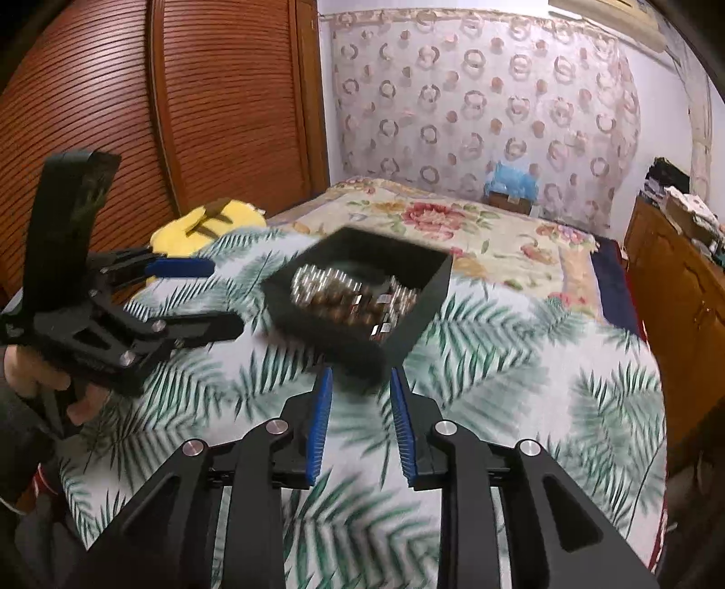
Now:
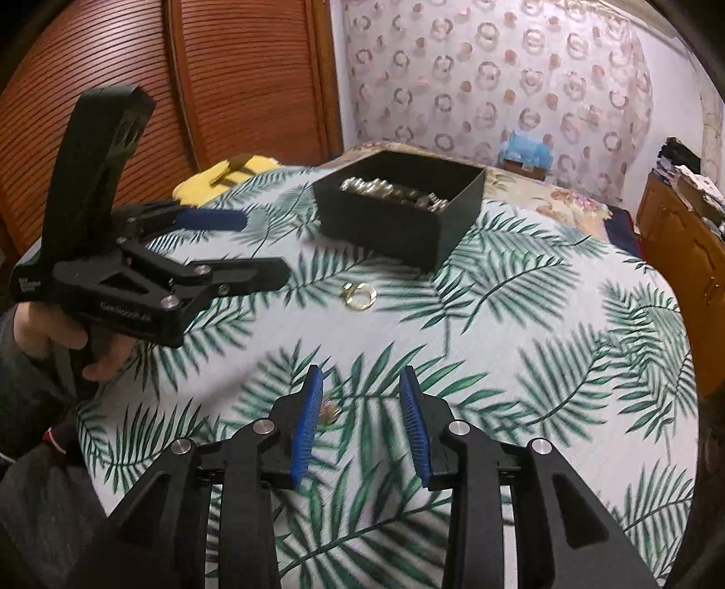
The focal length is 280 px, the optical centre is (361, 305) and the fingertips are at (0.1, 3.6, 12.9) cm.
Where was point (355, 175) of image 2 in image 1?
[309, 262]
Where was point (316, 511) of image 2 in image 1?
out of view
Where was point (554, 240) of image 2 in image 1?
[525, 330]
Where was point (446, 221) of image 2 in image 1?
[392, 346]
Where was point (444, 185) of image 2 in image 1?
[410, 266]
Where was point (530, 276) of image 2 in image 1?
[490, 384]
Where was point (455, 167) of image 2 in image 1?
[420, 250]
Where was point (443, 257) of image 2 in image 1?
[393, 369]
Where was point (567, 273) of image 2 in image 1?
[534, 374]
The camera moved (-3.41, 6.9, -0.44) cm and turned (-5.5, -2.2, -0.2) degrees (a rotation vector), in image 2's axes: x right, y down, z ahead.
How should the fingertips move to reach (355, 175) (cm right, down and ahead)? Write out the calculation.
Match in image 1: (309, 262)
Lens distortion: too large to triangulate
Depth by eye ≈ 27.7 cm
Right of the camera ≈ -0.6 cm
Down from the camera ≈ -14.0 cm
From the fingertips = (right, down, depth) − fingertips = (-0.6, -14.0, 27.7) − (0.1, 3.6, 12.9) = (-0.7, -17.6, 14.8) cm
Would closing now pinch that exact spot? no
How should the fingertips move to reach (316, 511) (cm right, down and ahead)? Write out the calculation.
Match in image 1: out of view, so can't triangulate
Depth by eye ≈ 11.0 cm
Right of the camera ≈ -2.2 cm
Down from the camera ≈ 10.2 cm
From the fingertips = (right, down, depth) − fingertips = (-2.2, 10.2, 11.0) − (0.1, 3.6, 12.9) = (-2.3, 6.6, -1.9) cm
Would closing now pinch that exact spot? no
